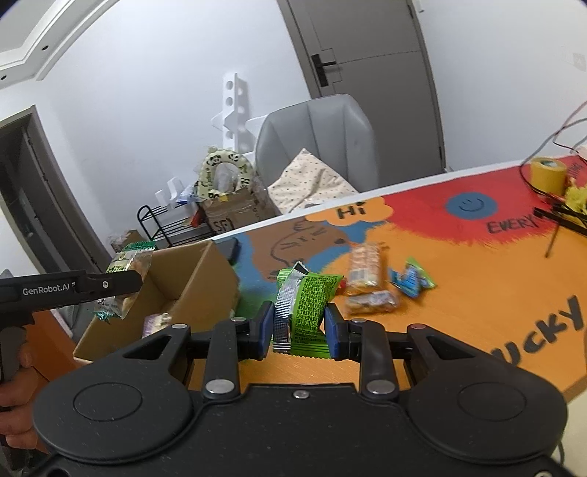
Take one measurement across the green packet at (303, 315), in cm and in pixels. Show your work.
Physical span ≈ 4.4 cm
Edges: (298, 356), (310, 272)
Span in the image = √((310 − 298)² + (356 − 272)²) = 85 px
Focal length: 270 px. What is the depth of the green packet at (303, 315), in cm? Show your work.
Depth = focal length × physical span / span in the image = 270 × 4.4 / 85 = 14.0 cm
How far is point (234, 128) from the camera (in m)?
1.65
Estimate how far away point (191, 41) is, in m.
1.39
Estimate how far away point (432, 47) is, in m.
1.25
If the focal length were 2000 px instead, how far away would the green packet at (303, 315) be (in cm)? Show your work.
Depth = focal length × physical span / span in the image = 2000 × 4.4 / 85 = 103.5 cm
